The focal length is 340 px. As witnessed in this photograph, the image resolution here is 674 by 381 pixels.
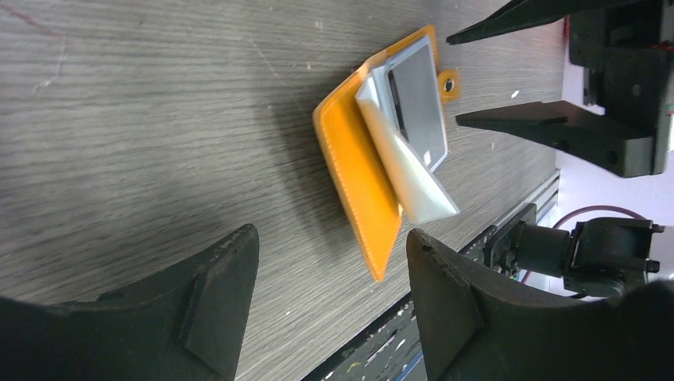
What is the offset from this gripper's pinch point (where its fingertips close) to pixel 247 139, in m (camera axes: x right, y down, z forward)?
(-0.037, -0.042, 0.004)

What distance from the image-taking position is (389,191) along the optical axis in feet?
0.676

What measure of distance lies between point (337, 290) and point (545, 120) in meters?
0.167

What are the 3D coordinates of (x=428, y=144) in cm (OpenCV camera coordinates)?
(6.6, -3.5, 24.8)

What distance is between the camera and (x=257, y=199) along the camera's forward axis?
0.531 ft

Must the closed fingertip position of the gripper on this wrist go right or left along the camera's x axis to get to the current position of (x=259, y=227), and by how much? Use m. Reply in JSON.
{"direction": "left", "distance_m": 0.034}

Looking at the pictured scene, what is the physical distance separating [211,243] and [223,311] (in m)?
0.052

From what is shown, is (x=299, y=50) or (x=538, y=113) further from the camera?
(x=538, y=113)

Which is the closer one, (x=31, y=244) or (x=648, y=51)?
(x=31, y=244)

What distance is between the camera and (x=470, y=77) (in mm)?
319

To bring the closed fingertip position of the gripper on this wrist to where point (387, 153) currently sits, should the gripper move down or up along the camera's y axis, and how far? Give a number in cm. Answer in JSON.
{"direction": "up", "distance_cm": 3.9}

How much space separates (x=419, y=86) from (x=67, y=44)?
0.185 meters

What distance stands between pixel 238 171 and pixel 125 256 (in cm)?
5.4

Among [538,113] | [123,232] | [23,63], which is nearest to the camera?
[23,63]

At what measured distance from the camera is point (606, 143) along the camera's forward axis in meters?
0.178

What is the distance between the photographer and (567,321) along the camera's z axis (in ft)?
0.155

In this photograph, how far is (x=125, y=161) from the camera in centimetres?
11.9

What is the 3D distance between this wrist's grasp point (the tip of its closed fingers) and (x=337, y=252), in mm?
63

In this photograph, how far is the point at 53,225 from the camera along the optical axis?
0.106 m

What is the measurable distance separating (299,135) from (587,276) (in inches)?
15.30

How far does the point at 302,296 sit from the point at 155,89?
0.415 ft

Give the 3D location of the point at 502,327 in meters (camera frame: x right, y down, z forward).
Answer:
(0.030, 0.025, 0.062)

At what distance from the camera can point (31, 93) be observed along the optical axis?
0.325ft

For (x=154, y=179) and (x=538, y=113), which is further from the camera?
(x=538, y=113)

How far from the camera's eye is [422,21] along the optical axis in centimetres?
24.6

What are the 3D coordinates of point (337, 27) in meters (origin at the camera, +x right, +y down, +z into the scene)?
(0.000, -0.090, 0.185)

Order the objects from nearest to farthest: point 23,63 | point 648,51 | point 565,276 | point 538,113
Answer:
point 23,63 → point 648,51 → point 538,113 → point 565,276
